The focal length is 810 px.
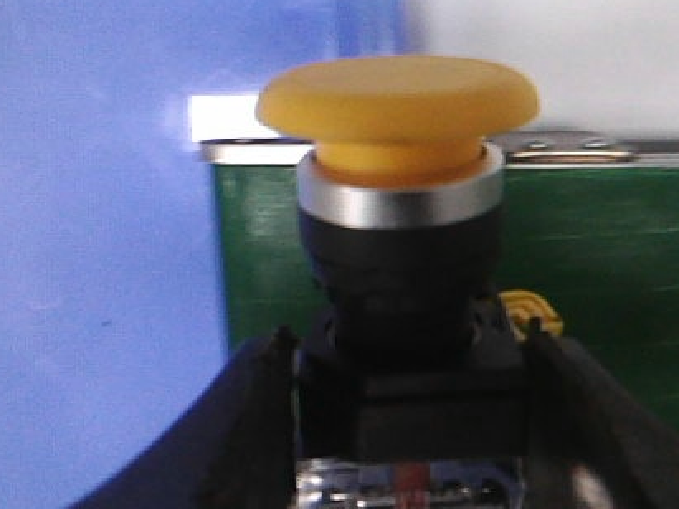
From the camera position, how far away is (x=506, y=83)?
0.11 meters

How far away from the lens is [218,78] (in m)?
0.27

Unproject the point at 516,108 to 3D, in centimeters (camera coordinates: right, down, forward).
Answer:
(2.4, -2.0, 10.7)

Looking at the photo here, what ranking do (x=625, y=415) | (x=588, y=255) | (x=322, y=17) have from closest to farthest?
(x=625, y=415), (x=588, y=255), (x=322, y=17)

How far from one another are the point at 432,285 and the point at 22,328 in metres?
0.23

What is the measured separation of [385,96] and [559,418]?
0.155ft

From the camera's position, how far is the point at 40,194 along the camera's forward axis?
28.8 cm

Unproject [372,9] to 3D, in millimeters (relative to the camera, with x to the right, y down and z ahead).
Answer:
(10, -72, 234)

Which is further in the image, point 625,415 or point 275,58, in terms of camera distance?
point 275,58

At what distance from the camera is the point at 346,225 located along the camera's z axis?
0.11 m

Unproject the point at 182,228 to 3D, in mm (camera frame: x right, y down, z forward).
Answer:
(-54, -9, 283)

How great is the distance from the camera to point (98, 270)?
0.957 feet

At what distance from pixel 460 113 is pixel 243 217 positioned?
0.12m

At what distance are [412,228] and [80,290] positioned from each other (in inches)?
8.43

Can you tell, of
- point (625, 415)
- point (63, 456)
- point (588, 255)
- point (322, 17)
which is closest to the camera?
point (625, 415)

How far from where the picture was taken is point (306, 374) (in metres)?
0.12

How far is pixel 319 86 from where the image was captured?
4.21 inches

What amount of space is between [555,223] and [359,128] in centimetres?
11.7

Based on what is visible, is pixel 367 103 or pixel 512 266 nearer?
pixel 367 103

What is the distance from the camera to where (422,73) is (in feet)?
0.37

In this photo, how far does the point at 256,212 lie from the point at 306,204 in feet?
0.33

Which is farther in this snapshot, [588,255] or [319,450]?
[588,255]

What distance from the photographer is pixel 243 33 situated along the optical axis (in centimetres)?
26.5
